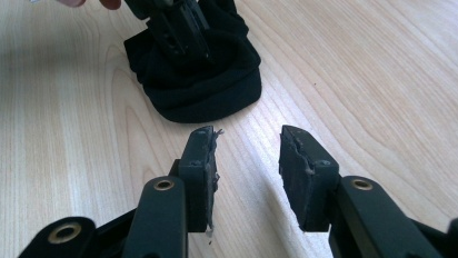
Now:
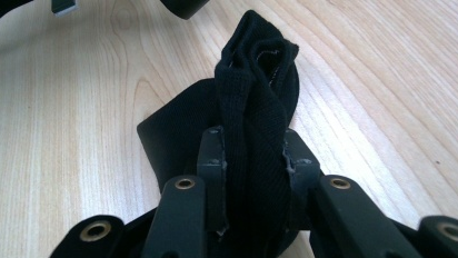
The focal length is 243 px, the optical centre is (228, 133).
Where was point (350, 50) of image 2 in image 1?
[265, 22]
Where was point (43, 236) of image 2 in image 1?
[30, 158]
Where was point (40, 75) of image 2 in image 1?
[18, 46]
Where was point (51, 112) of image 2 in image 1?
[31, 73]
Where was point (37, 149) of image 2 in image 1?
[19, 99]
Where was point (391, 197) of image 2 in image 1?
[287, 105]
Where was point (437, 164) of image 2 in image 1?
[314, 85]
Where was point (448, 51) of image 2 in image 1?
[325, 22]
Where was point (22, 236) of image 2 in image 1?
[11, 160]
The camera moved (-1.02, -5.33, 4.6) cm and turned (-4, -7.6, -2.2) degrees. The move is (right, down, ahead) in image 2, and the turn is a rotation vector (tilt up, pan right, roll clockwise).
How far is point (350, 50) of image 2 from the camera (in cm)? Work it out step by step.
Match in image 1: (265, 22)
Lens distortion: small
With the camera's turn undone = (265, 22) rotated by (4, 7.6, 2.2) degrees = (306, -1)
Shift in y = -1 - 50 = -51 px
Pixels from centre = -1 - 133 = -134 px
Depth = (focal length * move down - pixels from centre * move ahead) / shift = (243 * (-5.33) - (-134) * 4.6) / (-51) = (-1295.19 - (-616.4)) / (-51) = -678.79 / (-51) = 13.3 cm
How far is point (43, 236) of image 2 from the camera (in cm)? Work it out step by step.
Match in image 1: (30, 158)
Lens distortion: small
With the camera's turn undone = (30, 158) rotated by (4, 7.6, 2.2) degrees = (79, 133)
Shift in y = 133 - 236 = -103 px
Pixels from centre = 133 - 133 = 0 px
Depth = (focal length * move down - pixels from centre * move ahead) / shift = (243 * (-5.33) - 0 * 4.6) / (-103) = (-1295.19 - 0) / (-103) = -1295.19 / (-103) = 12.6 cm
